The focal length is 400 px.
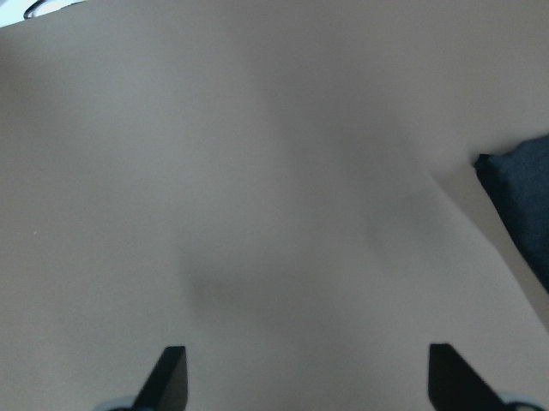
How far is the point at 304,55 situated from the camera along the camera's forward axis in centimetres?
29.3

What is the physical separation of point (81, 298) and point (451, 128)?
0.867 ft

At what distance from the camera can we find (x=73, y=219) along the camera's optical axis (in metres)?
0.247

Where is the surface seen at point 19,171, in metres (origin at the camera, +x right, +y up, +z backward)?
(-0.164, 0.023, -0.256)

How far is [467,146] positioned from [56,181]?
0.275 metres

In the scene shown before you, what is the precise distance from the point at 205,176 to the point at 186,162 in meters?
0.016

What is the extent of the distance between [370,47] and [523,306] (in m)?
0.205

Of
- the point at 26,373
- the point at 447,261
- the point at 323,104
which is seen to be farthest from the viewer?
the point at 323,104

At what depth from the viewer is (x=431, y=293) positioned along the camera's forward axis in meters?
0.241

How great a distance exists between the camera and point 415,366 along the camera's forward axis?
0.741 ft

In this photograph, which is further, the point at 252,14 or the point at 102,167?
the point at 252,14

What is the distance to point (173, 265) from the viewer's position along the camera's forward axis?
0.787ft

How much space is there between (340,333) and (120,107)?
0.206m

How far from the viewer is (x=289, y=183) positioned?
0.261m

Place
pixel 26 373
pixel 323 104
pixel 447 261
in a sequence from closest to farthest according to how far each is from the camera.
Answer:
pixel 26 373 < pixel 447 261 < pixel 323 104

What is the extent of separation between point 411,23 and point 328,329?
0.774ft

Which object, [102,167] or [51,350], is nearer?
[51,350]

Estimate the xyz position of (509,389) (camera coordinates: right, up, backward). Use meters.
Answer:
(0.132, -0.102, -0.224)

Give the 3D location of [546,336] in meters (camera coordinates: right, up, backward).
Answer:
(0.161, -0.076, -0.235)

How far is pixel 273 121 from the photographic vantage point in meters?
0.275

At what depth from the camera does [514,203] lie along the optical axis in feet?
0.847

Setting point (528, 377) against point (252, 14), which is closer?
point (528, 377)

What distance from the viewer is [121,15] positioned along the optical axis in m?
0.293
